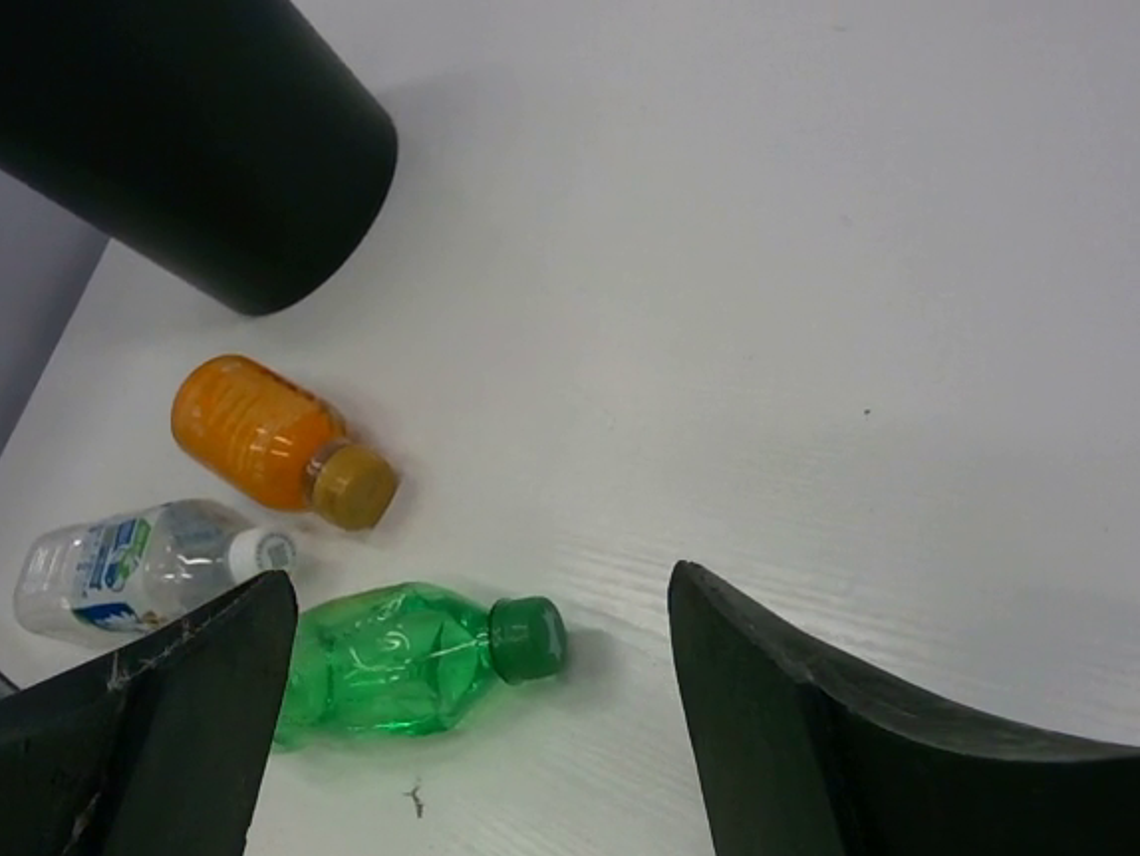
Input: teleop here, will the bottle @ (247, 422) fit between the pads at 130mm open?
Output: Yes
